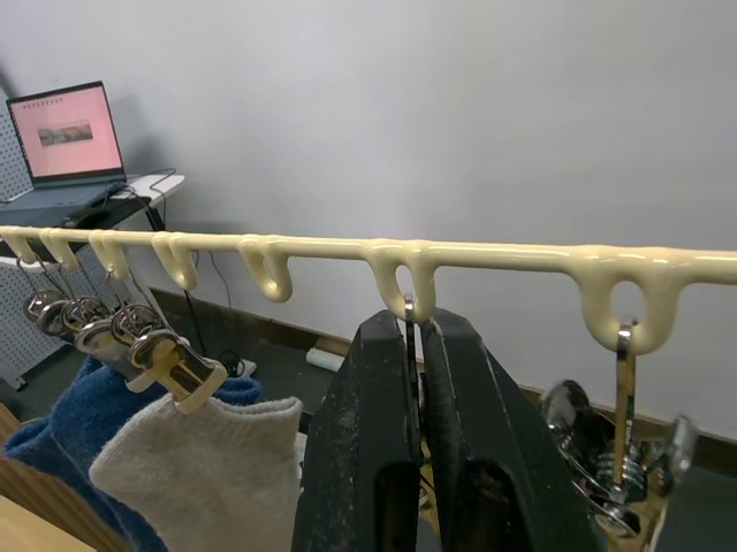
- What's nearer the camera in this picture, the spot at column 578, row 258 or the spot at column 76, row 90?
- the spot at column 578, row 258
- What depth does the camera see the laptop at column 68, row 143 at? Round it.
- 105 centimeters
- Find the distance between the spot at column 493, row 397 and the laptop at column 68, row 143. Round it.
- 127 centimeters
